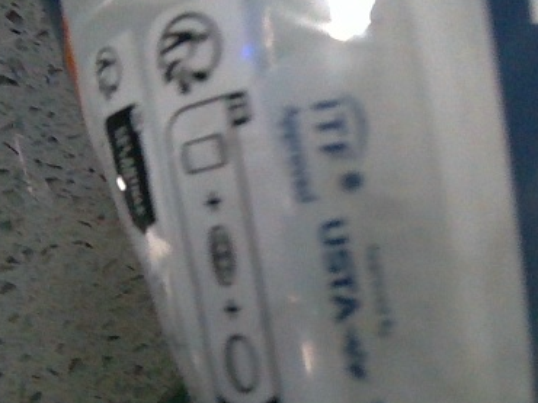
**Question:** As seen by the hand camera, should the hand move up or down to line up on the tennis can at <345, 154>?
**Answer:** Head up to aim at the tennis can at <345, 154>.

